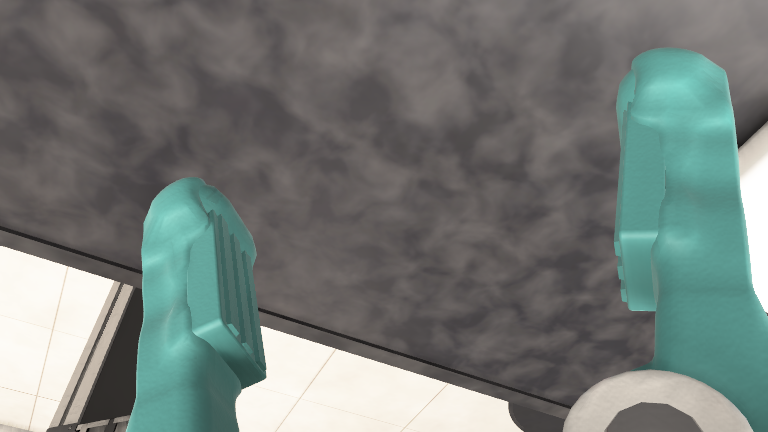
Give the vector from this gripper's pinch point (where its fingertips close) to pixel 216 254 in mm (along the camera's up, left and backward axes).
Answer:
(-17, 35, 14)

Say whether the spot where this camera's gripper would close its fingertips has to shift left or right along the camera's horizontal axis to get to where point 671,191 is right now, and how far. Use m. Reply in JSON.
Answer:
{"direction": "right", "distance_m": 0.032}

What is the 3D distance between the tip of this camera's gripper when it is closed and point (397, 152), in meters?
0.450

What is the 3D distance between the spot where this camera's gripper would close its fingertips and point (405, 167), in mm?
460

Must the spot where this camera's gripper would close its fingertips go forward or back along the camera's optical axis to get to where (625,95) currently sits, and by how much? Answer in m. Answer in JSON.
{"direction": "back", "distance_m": 0.020}

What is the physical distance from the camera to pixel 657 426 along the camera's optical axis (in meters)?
0.062

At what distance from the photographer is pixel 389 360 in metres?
0.767

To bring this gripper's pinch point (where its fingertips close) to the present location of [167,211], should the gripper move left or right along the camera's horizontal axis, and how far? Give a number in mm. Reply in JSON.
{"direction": "left", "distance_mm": 45}

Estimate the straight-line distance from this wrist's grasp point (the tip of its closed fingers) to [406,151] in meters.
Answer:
0.450

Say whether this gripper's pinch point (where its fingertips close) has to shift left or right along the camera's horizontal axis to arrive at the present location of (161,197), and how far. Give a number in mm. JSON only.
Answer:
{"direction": "left", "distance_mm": 48}

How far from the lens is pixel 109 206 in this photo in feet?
2.024

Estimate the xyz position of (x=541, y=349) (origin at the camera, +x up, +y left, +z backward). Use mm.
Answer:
(-157, -186, -756)

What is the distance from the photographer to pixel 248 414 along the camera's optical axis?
2516mm

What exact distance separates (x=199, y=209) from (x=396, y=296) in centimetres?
59.0

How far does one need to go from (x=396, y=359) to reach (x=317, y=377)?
5.426 feet

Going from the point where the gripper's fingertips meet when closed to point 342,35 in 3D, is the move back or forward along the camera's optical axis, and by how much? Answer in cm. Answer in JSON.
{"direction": "forward", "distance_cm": 37.5}

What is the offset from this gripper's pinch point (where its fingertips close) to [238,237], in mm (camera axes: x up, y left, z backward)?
(-14, 35, -2)

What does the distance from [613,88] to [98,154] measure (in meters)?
0.450

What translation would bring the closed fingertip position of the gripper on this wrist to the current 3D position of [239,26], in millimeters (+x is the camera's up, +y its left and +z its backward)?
(136, 118, -371)

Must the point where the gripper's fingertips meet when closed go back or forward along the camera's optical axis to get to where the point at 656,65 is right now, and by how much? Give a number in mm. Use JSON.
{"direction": "back", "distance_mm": 24}
